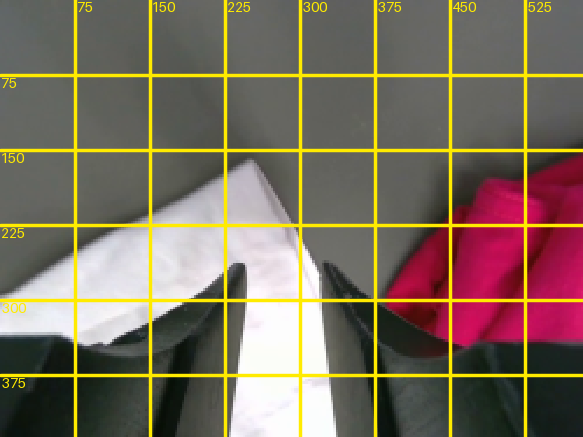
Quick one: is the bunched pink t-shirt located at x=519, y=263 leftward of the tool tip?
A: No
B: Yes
A
